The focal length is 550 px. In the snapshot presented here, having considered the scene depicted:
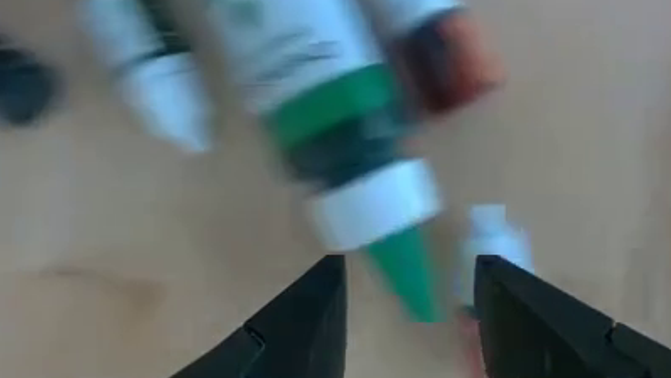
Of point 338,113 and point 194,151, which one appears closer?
point 338,113

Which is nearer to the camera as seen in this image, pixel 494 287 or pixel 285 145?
pixel 494 287

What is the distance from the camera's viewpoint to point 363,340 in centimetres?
15.5

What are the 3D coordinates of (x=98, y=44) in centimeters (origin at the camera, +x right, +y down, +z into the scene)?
(-6.6, -4.1, 15.9)

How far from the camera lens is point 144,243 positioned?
159mm

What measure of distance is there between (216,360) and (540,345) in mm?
45

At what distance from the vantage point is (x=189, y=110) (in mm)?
143

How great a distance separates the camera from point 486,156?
5.95 inches

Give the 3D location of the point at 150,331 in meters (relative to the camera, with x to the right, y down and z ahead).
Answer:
(-0.052, 0.041, 0.160)

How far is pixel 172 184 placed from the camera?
158 mm

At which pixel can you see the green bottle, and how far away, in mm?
[311, 59], 120 mm

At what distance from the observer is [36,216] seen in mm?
162

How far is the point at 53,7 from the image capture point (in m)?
0.16

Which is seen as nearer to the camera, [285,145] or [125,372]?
[285,145]

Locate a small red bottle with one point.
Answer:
(472, 346)

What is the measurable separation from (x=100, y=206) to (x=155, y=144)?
0.078ft

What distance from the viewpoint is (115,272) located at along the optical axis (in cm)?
16.0

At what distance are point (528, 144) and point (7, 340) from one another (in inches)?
6.24

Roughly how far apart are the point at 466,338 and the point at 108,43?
0.12m
